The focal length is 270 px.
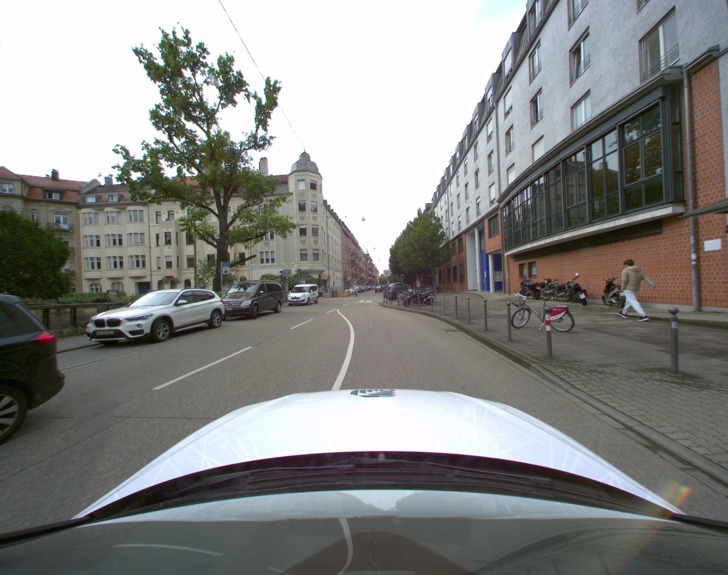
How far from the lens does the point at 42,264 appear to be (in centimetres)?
1327

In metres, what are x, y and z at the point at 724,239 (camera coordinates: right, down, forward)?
(9.85, -1.26, 7.55)

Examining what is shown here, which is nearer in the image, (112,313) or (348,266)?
(112,313)

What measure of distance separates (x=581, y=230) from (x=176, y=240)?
4993cm

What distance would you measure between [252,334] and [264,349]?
2706 mm

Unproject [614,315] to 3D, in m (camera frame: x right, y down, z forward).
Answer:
(7.82, 0.94, 8.69)

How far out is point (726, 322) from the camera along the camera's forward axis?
19.6 feet

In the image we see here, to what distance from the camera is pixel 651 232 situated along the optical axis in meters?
9.69

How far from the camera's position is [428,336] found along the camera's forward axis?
829 centimetres

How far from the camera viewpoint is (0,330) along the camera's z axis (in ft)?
9.57

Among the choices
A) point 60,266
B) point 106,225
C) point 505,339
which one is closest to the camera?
point 505,339

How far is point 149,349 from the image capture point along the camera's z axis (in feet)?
23.8

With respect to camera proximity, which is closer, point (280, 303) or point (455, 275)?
point (280, 303)

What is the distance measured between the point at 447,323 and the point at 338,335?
4.62 m

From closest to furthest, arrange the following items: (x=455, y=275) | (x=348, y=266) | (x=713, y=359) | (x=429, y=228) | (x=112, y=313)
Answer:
(x=713, y=359) → (x=112, y=313) → (x=429, y=228) → (x=455, y=275) → (x=348, y=266)

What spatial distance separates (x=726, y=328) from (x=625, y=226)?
19.6ft

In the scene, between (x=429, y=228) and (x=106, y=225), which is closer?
(x=429, y=228)

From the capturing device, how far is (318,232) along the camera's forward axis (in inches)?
1628

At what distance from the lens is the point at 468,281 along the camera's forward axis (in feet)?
106

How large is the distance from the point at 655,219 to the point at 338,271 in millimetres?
51545

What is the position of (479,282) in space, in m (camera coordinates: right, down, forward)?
(12.97, -0.37, 31.85)

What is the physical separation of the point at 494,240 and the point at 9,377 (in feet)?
85.2

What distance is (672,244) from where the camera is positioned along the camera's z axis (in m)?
8.94
